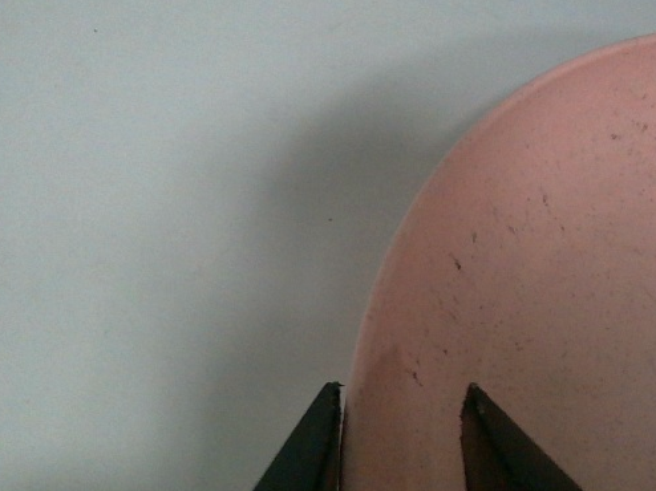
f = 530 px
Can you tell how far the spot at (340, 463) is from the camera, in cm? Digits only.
8.6

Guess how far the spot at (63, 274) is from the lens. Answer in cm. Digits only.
13.3

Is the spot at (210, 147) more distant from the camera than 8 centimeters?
yes

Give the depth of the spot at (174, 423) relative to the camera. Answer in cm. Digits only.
11.9

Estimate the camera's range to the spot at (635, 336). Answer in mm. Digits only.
124

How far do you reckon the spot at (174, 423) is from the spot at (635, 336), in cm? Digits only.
11.1

